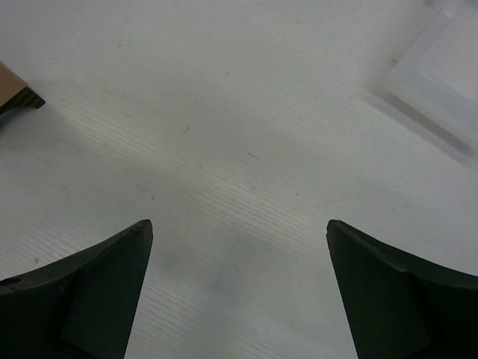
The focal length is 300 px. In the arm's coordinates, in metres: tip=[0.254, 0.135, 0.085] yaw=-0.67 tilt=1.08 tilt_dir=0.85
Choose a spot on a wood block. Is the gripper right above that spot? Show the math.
Wood block: at (16, 93)
Where the gripper would land: (231, 228)
Error right in the image ≈ -0.164 m
Error up in the image ≈ 0.098 m
Image right, in the arm's axes = (cos(yaw), sin(yaw)) = (cos(-0.67), sin(-0.67)) = (0.784, -0.621)
Image up, in the arm's axes = (-sin(yaw), cos(yaw)) = (0.621, 0.784)
Move = error right × image right + error up × image up = -0.164 × (0.784, -0.621) + 0.098 × (0.621, 0.784) = (-0.068, 0.179) m
Goal = tip + move = (0.254, 0.135) + (-0.068, 0.179) = (0.186, 0.314) m
Length of the move = √((-0.068)² + 0.179²) = 0.191 m
Lined up (within 0.02 m)? 0.191 ≥ 0.02, so no
